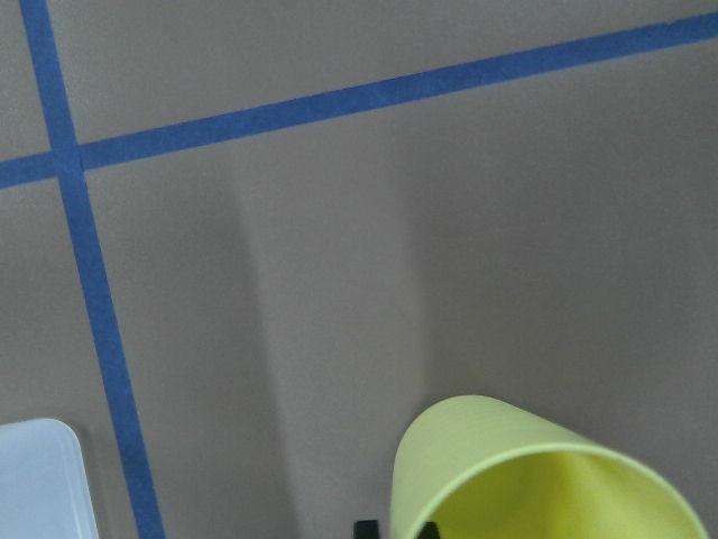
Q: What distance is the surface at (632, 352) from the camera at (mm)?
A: The camera is 199 millimetres from the surface at (632, 352).
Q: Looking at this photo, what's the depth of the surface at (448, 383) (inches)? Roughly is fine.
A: 8 inches, roughly.
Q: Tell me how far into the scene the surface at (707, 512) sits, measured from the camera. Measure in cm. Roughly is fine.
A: About 20 centimetres from the camera.
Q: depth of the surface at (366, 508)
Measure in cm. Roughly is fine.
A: 20 centimetres.
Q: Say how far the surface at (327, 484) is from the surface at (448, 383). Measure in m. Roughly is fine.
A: That's roughly 0.06 metres.
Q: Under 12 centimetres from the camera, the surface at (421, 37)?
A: No.
